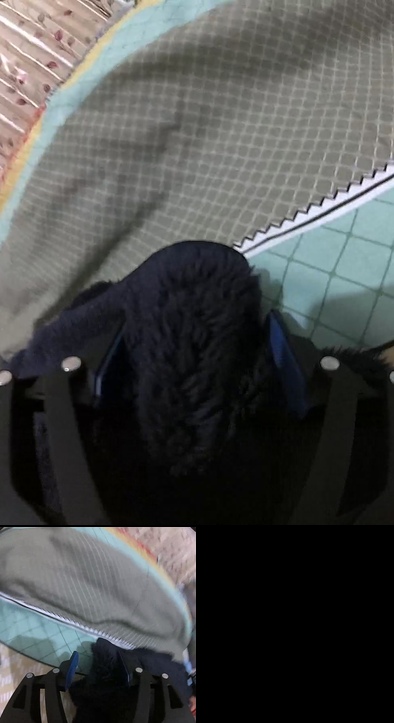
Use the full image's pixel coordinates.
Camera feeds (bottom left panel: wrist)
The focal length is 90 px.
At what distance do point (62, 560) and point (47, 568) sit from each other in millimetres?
36

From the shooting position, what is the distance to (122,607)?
216mm

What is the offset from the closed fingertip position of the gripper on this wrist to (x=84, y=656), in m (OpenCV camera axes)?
(-0.025, 0.022, 0.044)

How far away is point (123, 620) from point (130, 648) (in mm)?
85

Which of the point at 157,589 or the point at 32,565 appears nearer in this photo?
the point at 32,565

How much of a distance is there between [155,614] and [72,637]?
255mm

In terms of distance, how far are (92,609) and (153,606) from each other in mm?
189

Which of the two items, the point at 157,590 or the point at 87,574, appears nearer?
the point at 87,574

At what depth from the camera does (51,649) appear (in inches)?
5.83

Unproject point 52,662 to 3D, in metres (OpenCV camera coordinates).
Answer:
(-0.080, 0.065, 0.140)

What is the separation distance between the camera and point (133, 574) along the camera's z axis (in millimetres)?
206

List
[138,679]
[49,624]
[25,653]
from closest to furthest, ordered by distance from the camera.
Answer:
[138,679] < [25,653] < [49,624]

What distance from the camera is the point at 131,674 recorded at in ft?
0.228

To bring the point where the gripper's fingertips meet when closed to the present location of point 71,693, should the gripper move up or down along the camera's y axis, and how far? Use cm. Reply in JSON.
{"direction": "down", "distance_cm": 7.9}

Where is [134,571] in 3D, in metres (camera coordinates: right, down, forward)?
(0.099, -0.146, 0.206)

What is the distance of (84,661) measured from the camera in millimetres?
169

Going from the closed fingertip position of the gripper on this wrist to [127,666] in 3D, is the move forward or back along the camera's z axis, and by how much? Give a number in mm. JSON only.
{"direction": "back", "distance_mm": 49}

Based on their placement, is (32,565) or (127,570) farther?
(127,570)

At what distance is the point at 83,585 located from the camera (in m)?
0.181

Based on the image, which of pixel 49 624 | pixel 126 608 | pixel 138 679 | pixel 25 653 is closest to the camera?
pixel 138 679

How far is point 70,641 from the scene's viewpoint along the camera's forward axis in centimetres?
17.2

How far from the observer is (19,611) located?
0.132 metres

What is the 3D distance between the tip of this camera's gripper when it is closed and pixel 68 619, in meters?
0.094

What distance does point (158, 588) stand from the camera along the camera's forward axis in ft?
0.769

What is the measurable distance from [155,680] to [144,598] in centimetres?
22.1

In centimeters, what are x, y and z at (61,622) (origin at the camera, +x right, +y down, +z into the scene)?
(-7.4, -0.6, 17.6)
